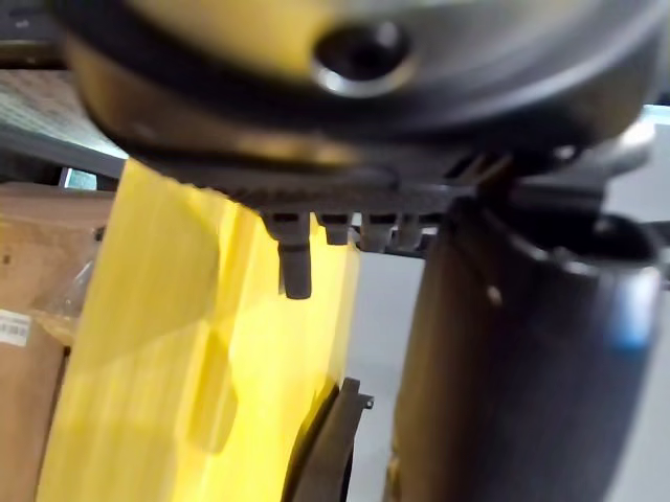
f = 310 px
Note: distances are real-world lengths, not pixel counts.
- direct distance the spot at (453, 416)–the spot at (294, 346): 15.0 cm
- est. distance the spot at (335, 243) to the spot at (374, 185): 7.8 cm
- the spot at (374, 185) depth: 5.8 cm
